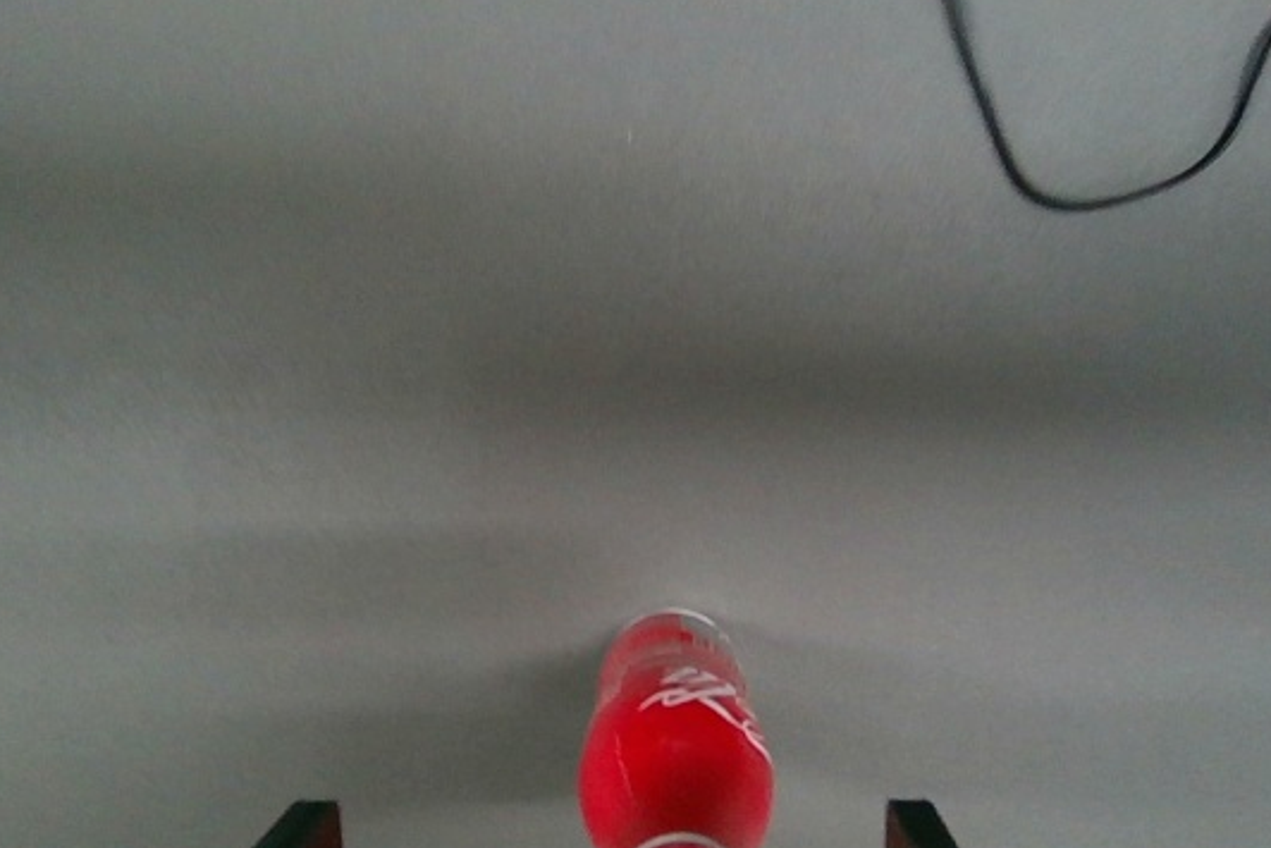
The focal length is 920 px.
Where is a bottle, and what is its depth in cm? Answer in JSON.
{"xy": [674, 758], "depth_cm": 21.1}
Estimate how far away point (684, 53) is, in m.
0.330
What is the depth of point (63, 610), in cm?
33.9
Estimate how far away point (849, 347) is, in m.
0.340
